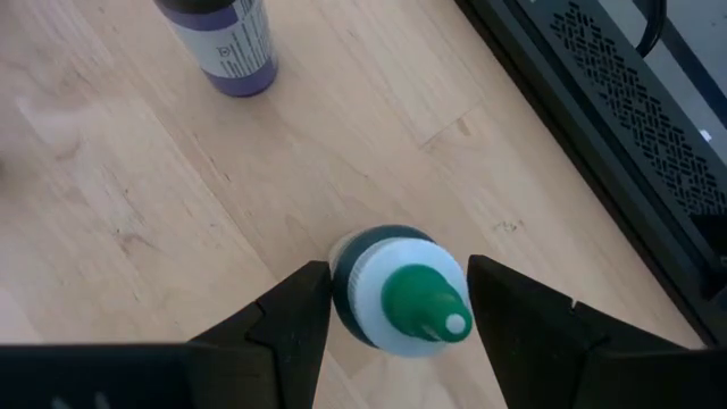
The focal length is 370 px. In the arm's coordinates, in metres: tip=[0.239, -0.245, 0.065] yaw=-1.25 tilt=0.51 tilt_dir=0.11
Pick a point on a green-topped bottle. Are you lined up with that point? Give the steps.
Green-topped bottle: at (400, 289)
Where the gripper would land: (400, 268)
Offset right in the picture ≈ -0.007 m
Offset up in the picture ≈ -0.004 m
Picture right, in the arm's axes = (cos(yaw), sin(yaw)) = (cos(-1.25), sin(-1.25)) = (0.315, -0.949)
Picture up, in the arm's axes = (-sin(yaw), cos(yaw)) = (0.949, 0.315)
Move = offset right × picture right + offset up × picture up = -0.007 × (0.315, -0.949) + (-0.004) × (0.949, 0.315) = (-0.006, 0.005) m
New position = tip + move = (0.239, -0.245) + (-0.006, 0.005) = (0.233, -0.240) m
Length of the move = √((-0.006)² + 0.005²) = 0.008 m
Lined up (within 0.02 m)? 0.008 < 0.02, so yes
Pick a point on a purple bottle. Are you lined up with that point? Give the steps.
Purple bottle: at (222, 41)
Where the gripper would land: (400, 268)
Offset right in the picture ≈ -0.059 m
Offset up in the picture ≈ 0.076 m
Picture right, in the arm's axes = (cos(yaw), sin(yaw)) = (cos(-1.25), sin(-1.25)) = (0.315, -0.949)
Picture up, in the arm's axes = (-sin(yaw), cos(yaw)) = (0.949, 0.315)
Move = offset right × picture right + offset up × picture up = -0.059 × (0.315, -0.949) + 0.076 × (0.949, 0.315) = (0.054, 0.080) m
New position = tip + move = (0.239, -0.245) + (0.054, 0.080) = (0.293, -0.165) m
Length of the move = √(0.054² + 0.080²) = 0.097 m
Lined up (within 0.02 m)? 0.097 ≥ 0.02, so no
